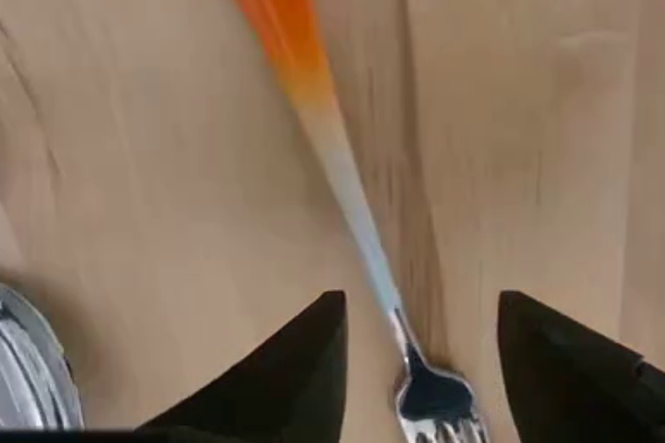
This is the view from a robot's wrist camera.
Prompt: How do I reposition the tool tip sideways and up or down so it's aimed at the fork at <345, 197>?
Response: 17 mm to the left and 18 mm up, then it's aligned.

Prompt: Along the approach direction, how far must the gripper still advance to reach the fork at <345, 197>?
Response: It's 15 mm.

